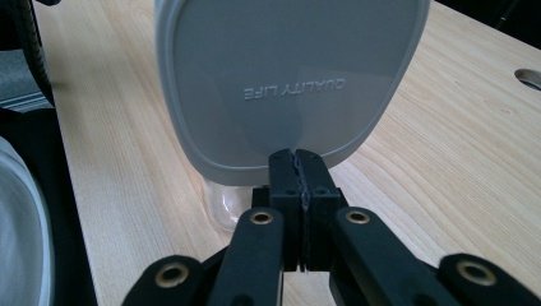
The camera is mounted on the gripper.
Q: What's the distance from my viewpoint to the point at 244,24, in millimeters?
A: 72 millimeters
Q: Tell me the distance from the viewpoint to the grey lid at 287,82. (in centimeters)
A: 8.9 centimeters
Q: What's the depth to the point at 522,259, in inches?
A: 7.9 inches
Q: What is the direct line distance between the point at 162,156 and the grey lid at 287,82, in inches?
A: 7.2 inches
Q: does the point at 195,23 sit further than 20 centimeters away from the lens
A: no
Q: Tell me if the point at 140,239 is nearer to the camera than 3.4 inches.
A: no
